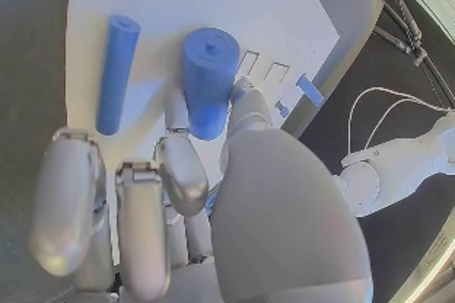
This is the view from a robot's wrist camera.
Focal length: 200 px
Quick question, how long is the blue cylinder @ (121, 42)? 49 millimeters
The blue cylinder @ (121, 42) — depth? 73 millimeters
